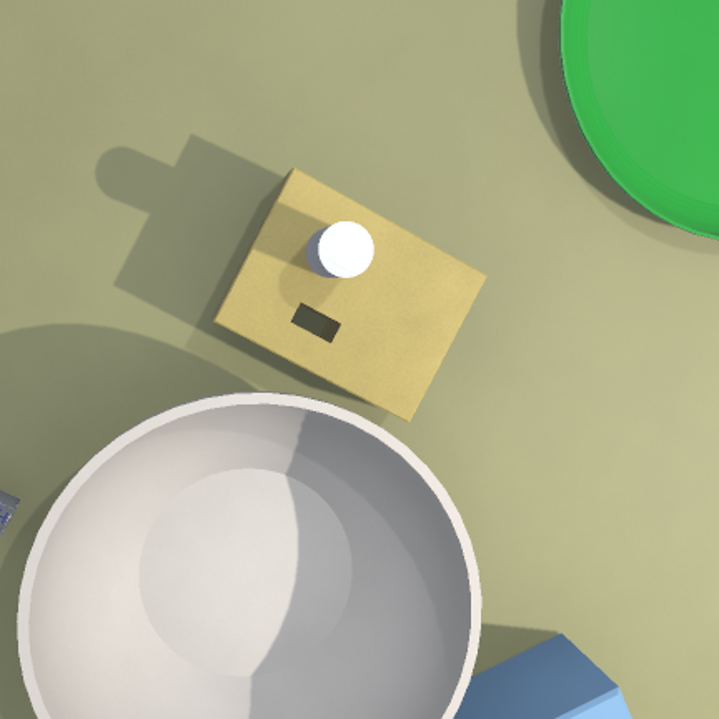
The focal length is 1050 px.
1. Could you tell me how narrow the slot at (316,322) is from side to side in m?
0.007
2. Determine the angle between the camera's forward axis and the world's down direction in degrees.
10
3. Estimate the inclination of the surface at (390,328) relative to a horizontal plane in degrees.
0
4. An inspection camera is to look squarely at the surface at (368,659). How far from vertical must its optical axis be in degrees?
48
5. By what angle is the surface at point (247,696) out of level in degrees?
41
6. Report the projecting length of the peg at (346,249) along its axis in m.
0.032
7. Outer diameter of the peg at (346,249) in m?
0.015
